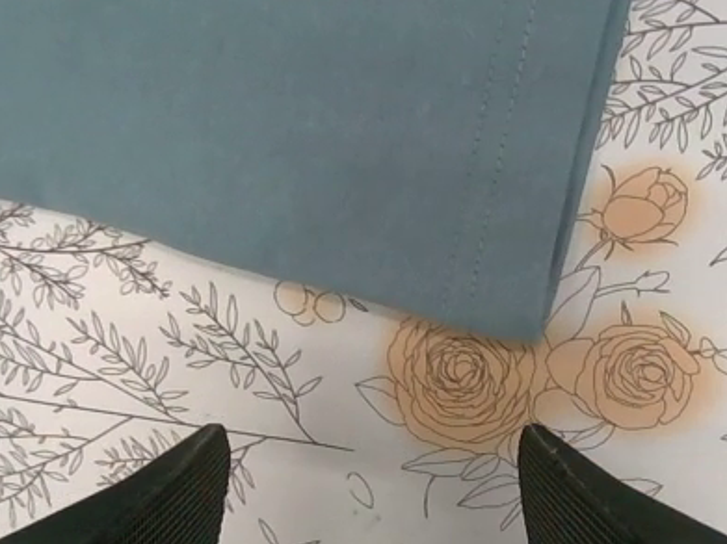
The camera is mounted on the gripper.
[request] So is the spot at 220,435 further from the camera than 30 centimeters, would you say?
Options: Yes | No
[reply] No
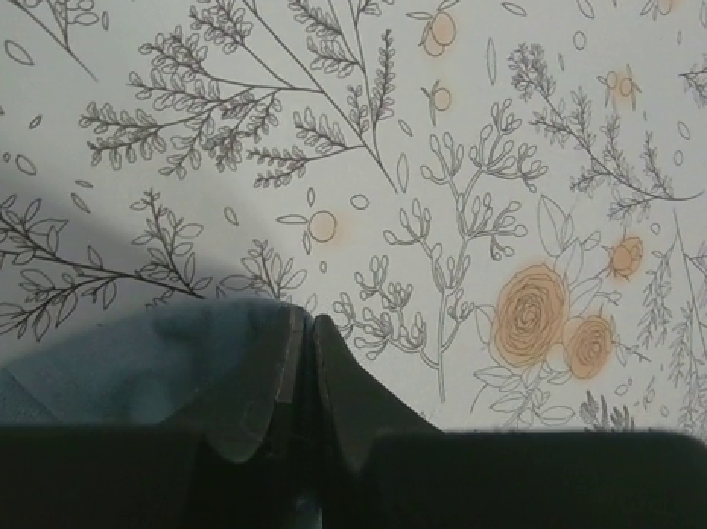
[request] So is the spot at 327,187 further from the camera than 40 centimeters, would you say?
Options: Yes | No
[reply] No
